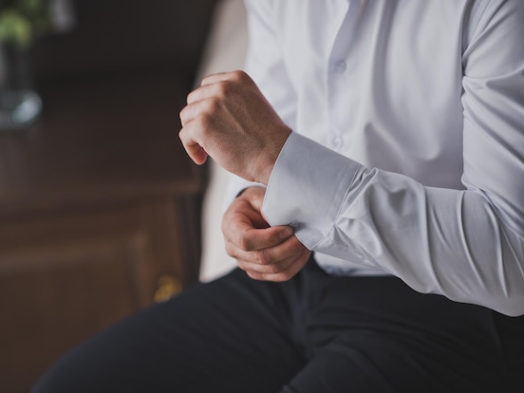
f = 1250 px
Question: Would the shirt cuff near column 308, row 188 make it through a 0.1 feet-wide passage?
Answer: Nope.

